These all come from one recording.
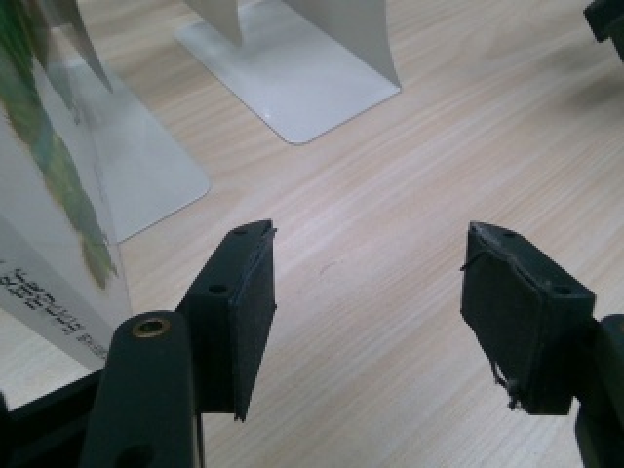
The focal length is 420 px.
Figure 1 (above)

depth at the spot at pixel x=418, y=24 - 305 millimetres
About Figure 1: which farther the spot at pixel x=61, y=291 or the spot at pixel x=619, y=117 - The spot at pixel x=619, y=117
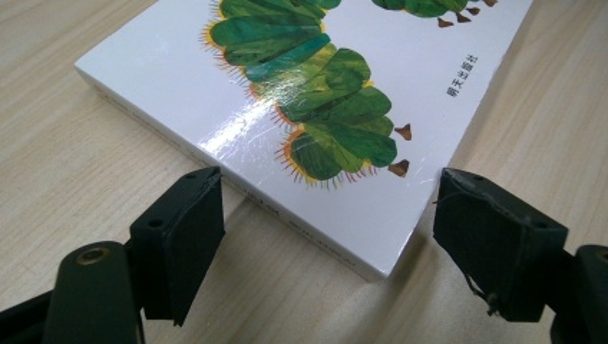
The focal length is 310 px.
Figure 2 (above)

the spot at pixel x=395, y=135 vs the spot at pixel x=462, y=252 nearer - The spot at pixel x=462, y=252
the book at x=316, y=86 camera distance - 116 millimetres
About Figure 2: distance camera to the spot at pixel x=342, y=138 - 104 millimetres
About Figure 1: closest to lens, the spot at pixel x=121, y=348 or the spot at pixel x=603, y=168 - The spot at pixel x=121, y=348
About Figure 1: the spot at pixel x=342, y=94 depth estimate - 255 millimetres
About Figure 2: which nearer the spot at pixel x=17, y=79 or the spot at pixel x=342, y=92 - The spot at pixel x=342, y=92
